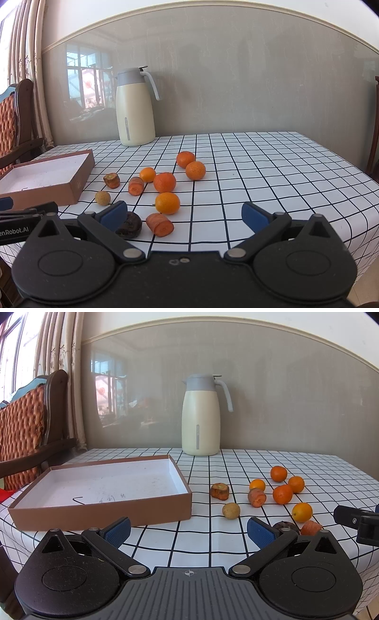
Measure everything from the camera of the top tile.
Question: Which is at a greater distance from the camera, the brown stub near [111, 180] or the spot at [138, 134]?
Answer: The spot at [138, 134].

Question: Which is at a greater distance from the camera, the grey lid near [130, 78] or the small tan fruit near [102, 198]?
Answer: The grey lid.

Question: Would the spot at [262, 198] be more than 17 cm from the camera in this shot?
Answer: Yes.

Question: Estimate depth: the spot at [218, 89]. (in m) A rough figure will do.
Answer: Approximately 0.63 m.

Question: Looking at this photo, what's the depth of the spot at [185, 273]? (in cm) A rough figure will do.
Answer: Approximately 5 cm.

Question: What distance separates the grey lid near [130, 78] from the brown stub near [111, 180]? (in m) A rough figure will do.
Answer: Approximately 0.37 m.

